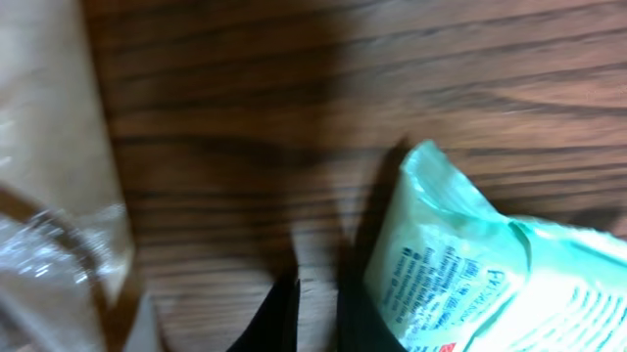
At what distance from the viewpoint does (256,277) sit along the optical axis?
95 mm

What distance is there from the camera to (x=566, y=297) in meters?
0.080

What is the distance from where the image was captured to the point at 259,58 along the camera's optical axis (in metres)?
0.069

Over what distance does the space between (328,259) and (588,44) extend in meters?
0.085

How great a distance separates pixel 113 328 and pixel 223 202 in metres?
0.047

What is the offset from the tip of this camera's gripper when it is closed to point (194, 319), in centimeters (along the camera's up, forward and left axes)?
(-1.1, 0.5, 3.7)

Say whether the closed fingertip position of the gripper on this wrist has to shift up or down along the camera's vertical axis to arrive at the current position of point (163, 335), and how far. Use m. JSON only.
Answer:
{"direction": "down", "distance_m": 0.018}

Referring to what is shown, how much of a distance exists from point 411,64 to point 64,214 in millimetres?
85

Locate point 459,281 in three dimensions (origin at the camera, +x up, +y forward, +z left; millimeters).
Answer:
(-24, 74, -34)

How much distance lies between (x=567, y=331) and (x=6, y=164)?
0.137m

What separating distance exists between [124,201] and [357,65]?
0.218 feet

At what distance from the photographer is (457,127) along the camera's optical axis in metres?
0.080

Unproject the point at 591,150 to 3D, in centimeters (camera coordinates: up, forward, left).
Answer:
(0.7, 8.6, -7.6)

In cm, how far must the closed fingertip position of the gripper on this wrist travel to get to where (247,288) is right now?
2.0

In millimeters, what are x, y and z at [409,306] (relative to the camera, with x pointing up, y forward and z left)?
(-32, 79, -24)

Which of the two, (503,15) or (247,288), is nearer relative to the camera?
(503,15)

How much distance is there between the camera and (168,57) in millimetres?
67

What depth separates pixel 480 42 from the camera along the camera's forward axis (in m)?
0.072

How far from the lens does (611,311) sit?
83 mm

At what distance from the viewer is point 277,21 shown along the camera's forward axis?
6.6cm

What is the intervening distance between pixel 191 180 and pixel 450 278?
2.64 inches

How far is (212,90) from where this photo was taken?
0.233 feet

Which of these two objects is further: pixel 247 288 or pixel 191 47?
pixel 247 288

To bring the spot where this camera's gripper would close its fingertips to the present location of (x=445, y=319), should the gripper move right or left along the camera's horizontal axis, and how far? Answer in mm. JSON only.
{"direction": "right", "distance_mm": 33}
